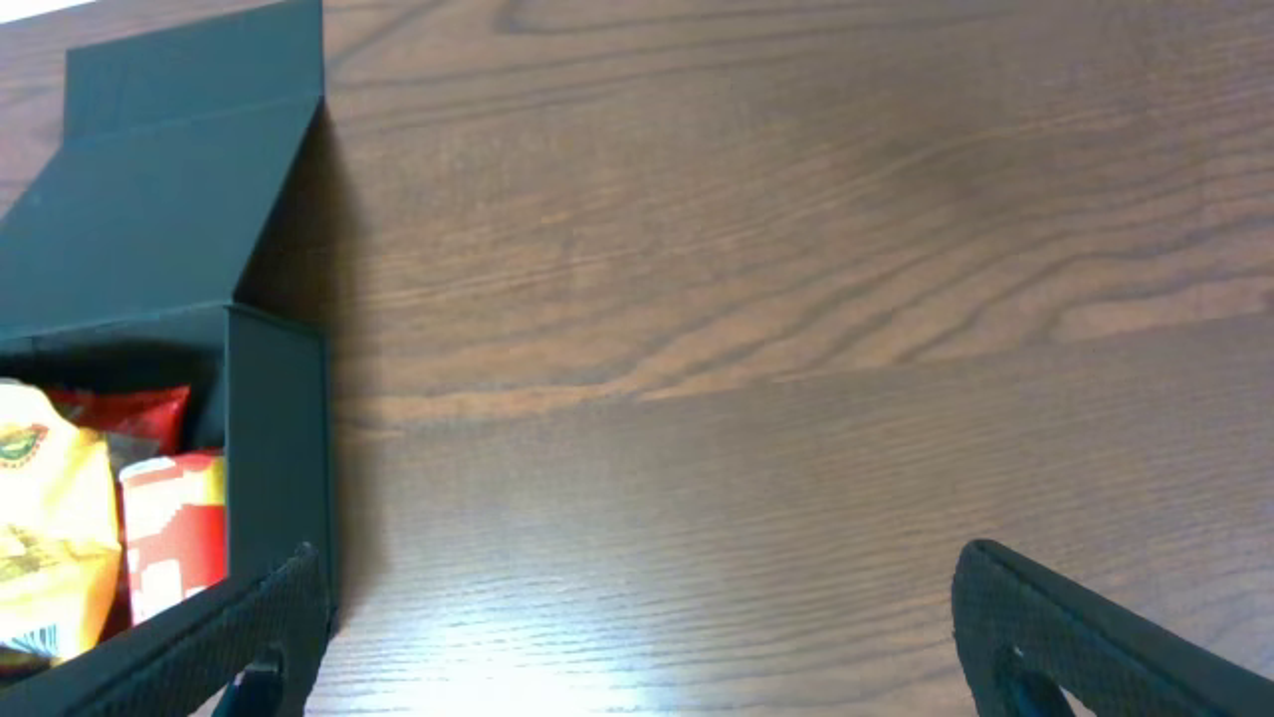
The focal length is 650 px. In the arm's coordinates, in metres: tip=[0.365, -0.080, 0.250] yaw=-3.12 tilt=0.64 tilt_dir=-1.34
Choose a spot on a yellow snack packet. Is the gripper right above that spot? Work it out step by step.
Yellow snack packet: pixel (60, 528)
Going straight down, the gripper lands at: (704, 513)
Gap right in the image ≈ -0.330 m
Gap up in the image ≈ -0.013 m
Image right, in the arm's axes = (cos(yaw), sin(yaw)) = (cos(-3.12), sin(-3.12)) = (-1.000, -0.022)
Image up, in the arm's axes = (-sin(yaw), cos(yaw)) = (0.022, -1.000)
Move = gap right · image right + gap up · image up = -0.330 · (-1.000, -0.022) + (-0.013) · (0.022, -1.000) = (0.330, 0.020) m
Goal = tip + move = (0.365, -0.080) + (0.330, 0.020) = (0.695, -0.060) m
Length of the move = √(0.330² + 0.020²) = 0.331 m
Lined up (within 0.02 m)? 0.331 ≥ 0.02, so no
